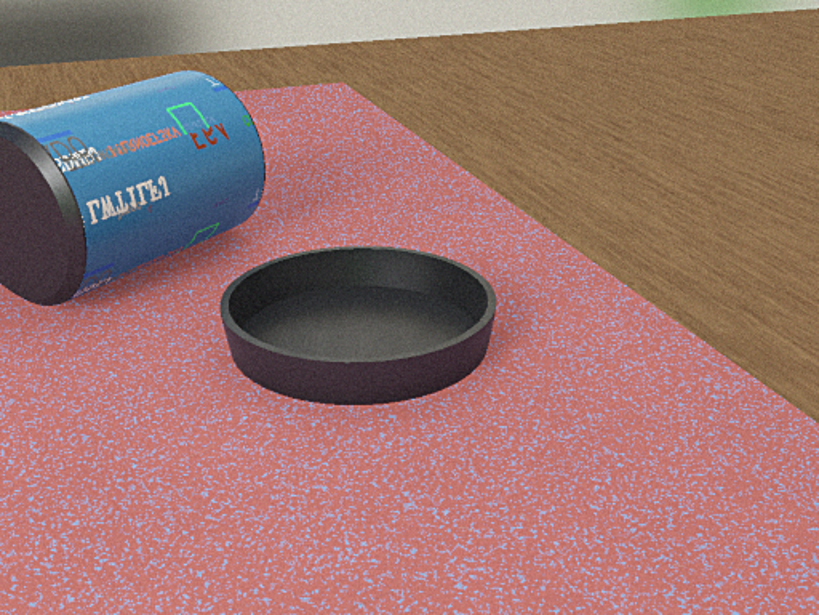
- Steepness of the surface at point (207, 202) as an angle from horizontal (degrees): 80 degrees
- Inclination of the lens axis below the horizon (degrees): 25 degrees
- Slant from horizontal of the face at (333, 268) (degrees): 82 degrees
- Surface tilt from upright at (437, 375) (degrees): 9 degrees
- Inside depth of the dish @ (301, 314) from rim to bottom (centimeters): 1.6 centimeters
